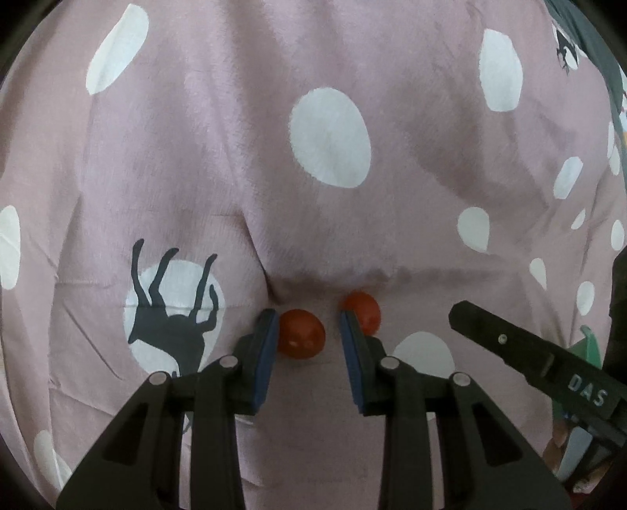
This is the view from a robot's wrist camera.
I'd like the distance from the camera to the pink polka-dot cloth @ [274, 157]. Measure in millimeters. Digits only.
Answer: 112
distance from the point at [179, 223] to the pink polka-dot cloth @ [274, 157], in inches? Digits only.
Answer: 2.4
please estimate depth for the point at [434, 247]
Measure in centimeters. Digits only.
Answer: 17.2
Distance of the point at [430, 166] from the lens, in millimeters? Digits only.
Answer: 183
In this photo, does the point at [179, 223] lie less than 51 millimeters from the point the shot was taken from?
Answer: no
